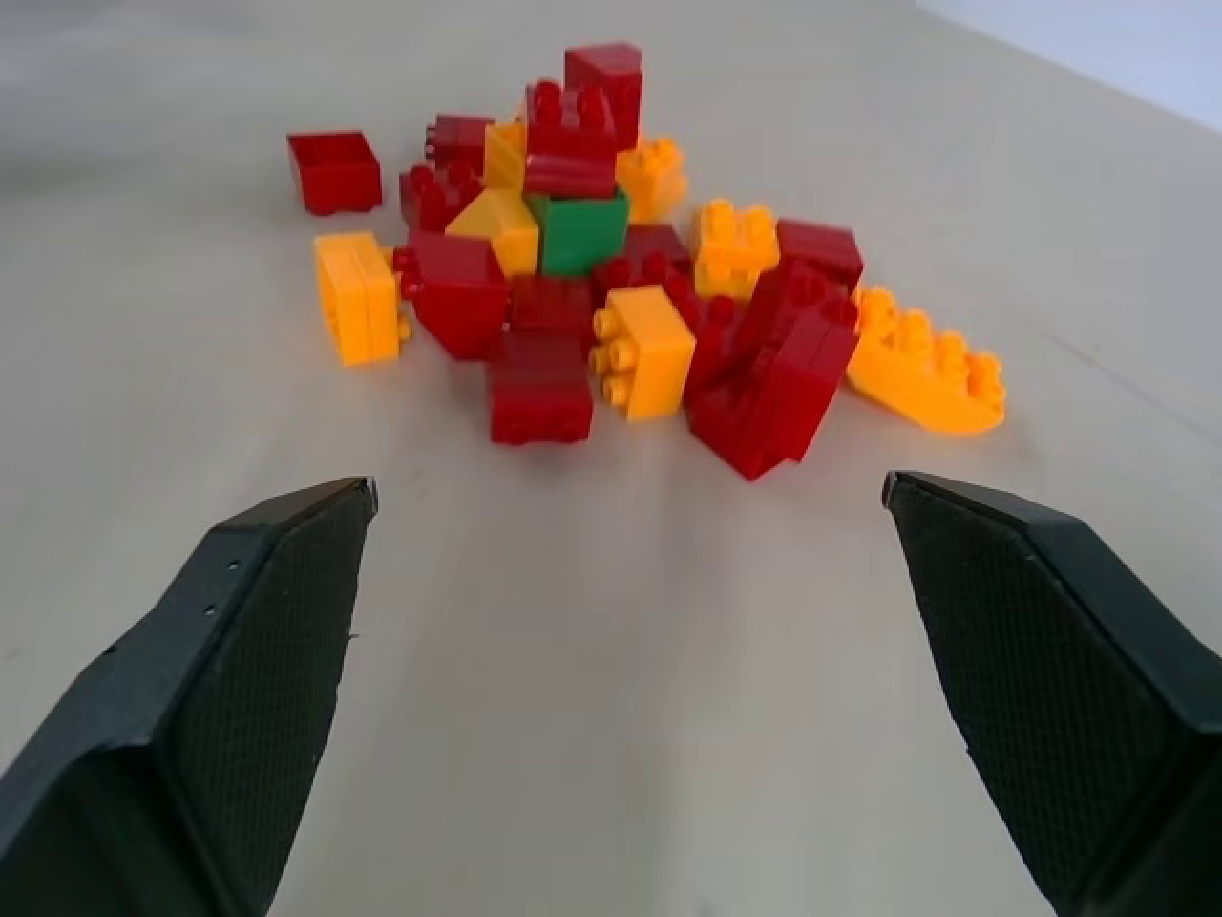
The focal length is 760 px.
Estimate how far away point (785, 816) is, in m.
0.165
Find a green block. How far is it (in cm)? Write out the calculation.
Position in the image: (579, 232)
Endpoints: (540, 237), (624, 229)
Size in the image = sqrt((624 - 540)^2 + (237 - 229)^2) = 84 px
Actual size: about 3.1 cm
Depth = focal length * actual size / size in the image = 760 * 3.1 / 84 = 28.0 cm
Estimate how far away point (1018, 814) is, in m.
0.073
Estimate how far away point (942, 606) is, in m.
0.089
